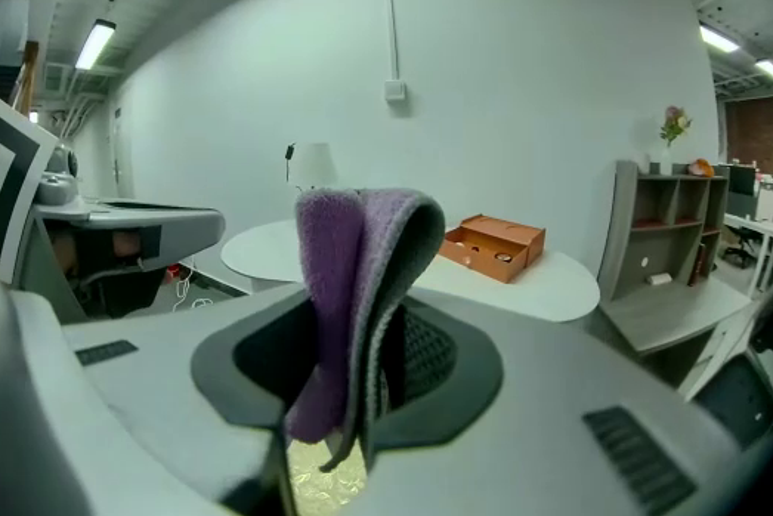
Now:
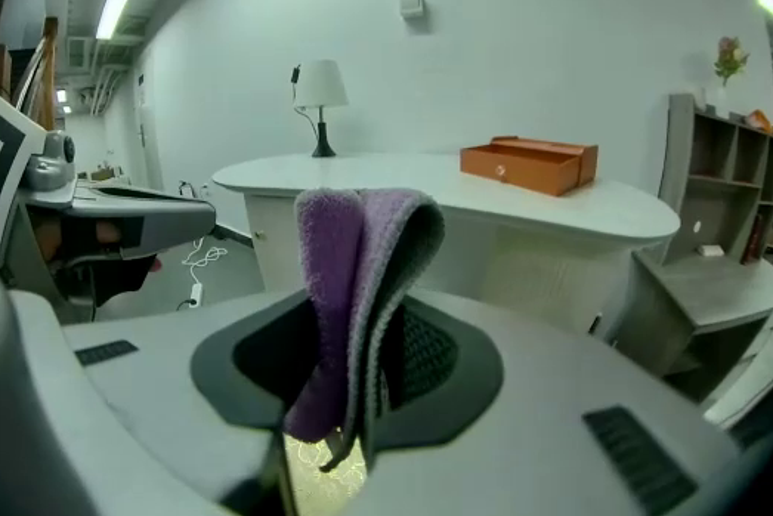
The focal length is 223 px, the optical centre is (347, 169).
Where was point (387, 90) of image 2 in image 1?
[371, 165]
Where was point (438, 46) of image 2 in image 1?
[416, 129]
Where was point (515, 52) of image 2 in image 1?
[482, 136]
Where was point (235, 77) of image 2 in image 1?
[222, 133]
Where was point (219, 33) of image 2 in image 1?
[206, 85]
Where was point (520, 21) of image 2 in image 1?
[488, 108]
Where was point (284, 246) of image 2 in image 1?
hidden
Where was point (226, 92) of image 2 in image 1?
[212, 146]
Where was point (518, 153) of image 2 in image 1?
[480, 238]
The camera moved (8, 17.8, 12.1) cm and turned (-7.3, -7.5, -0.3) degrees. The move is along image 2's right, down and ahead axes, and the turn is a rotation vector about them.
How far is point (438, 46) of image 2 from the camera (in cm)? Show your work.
In image 1: (416, 129)
Lens distortion: too large to triangulate
Estimated depth ≈ 76.5 cm
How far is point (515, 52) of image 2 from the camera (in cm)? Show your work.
In image 1: (482, 136)
Lens distortion: too large to triangulate
Estimated depth ≈ 63.6 cm
